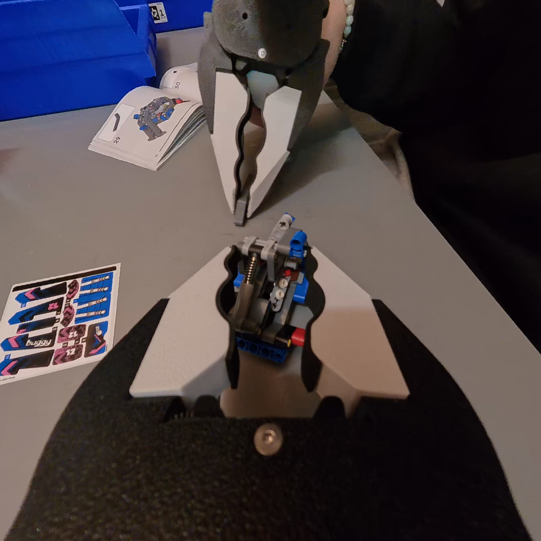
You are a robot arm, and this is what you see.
- Taking 800 millimetres as the threshold, is the spot at pixel x=141, y=79 beyond it from the camera? Write 1 for yes and 0 for no.
- 0
- Which is farther out, the spot at pixel x=479, y=7 or the spot at pixel x=159, y=497? Tell me briefly.
- The farther one is the spot at pixel x=479, y=7.
- The spot at pixel x=479, y=7 from the spot at pixel x=159, y=497, distance in millimetres? Tell me briefly.
- About 369 millimetres, straight-line.
- Distance of the spot at pixel x=255, y=104 from the lens in millimetres? Tell me briefly.
- Approximately 216 millimetres.
